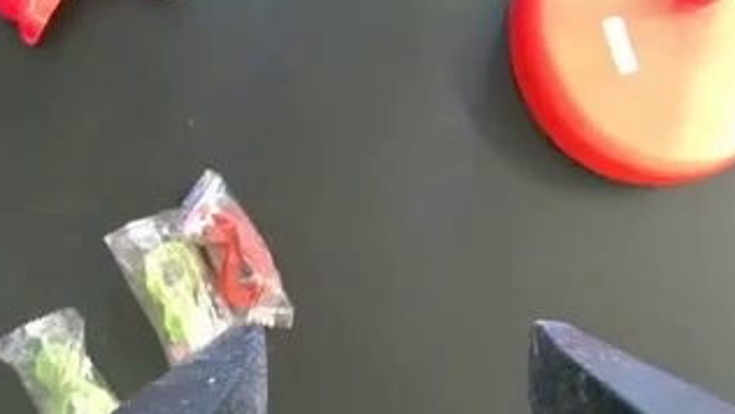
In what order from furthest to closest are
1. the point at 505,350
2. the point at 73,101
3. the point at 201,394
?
the point at 505,350
the point at 73,101
the point at 201,394

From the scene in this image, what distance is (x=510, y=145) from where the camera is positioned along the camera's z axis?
0.376 m

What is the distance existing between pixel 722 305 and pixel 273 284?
0.232 metres

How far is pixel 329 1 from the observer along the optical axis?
361mm

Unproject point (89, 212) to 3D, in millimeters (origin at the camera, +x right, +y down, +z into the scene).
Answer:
(-122, 3, 326)

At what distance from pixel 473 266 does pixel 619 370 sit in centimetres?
27.9

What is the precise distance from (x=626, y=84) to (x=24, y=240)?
0.928 feet

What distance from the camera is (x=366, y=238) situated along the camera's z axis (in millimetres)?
353

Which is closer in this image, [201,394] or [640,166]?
[201,394]

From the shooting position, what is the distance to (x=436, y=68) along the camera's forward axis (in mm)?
370

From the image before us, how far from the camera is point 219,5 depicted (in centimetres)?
34.8

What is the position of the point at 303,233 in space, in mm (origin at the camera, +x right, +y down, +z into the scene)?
(-30, 12, 347)

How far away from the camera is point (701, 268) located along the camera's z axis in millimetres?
393

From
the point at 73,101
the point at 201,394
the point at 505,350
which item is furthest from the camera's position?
the point at 505,350

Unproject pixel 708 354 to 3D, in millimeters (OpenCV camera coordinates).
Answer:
(173, 76, 388)

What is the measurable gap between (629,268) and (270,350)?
18.4 cm

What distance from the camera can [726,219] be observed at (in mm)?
399

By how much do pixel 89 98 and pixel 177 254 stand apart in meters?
0.080

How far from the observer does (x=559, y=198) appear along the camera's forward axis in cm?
37.9

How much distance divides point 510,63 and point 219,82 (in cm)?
14.3

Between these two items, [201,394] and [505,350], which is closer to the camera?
[201,394]

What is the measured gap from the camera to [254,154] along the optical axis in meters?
0.345
